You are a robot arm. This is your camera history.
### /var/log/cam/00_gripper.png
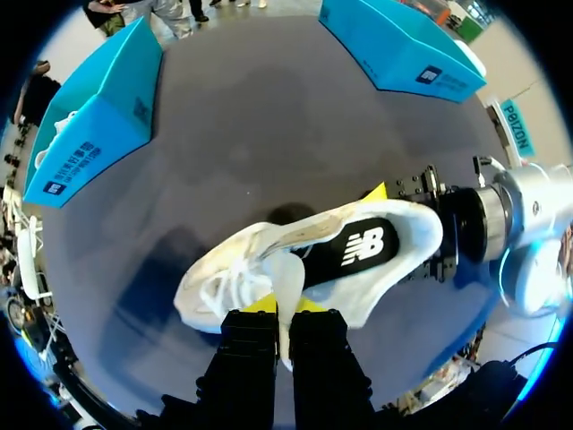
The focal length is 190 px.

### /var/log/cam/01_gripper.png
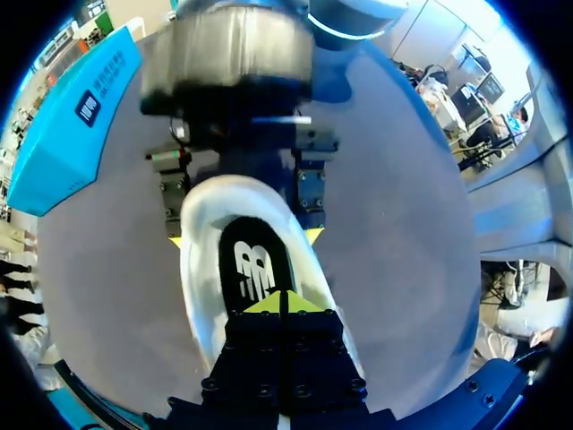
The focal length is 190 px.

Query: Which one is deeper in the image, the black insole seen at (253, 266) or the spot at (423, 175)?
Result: the spot at (423, 175)
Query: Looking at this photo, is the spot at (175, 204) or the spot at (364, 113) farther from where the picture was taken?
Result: the spot at (364, 113)
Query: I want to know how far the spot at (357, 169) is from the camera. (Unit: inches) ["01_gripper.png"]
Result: about 8.5 in
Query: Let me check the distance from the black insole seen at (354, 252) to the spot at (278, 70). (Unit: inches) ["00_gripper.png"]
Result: about 12.3 in
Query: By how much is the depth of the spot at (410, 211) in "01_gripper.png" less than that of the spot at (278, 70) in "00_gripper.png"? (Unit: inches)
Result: 1.7 in
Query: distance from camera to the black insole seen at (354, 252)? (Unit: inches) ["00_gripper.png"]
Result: about 7.8 in
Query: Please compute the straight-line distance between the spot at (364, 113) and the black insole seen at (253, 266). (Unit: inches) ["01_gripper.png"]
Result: about 10.5 in
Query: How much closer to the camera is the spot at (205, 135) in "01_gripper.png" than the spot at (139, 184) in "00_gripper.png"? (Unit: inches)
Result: 4.8 in
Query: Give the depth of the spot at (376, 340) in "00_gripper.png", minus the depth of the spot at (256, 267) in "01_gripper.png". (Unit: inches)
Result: 3.6 in
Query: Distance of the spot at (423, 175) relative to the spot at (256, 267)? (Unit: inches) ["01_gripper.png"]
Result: about 10.7 in
